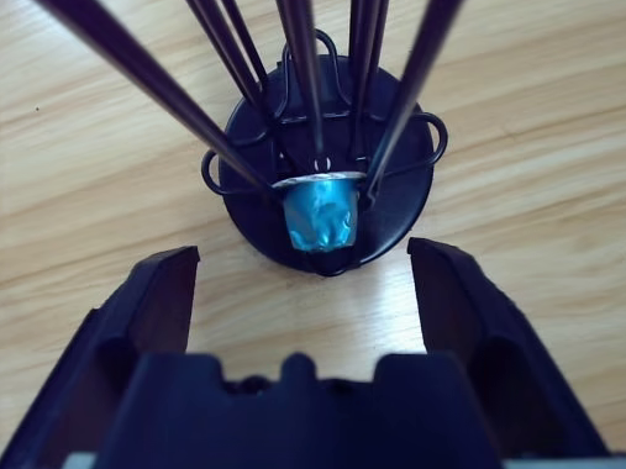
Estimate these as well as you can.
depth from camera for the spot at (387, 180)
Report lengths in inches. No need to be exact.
Roughly 7 in
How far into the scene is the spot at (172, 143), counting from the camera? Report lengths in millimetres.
Roughly 207 mm
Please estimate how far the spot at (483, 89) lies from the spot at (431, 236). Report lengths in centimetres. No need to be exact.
Roughly 8 cm
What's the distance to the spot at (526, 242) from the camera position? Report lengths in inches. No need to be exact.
Roughly 8 in
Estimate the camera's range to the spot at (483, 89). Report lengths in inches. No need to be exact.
Roughly 8 in
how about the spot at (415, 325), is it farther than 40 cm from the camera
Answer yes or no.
No
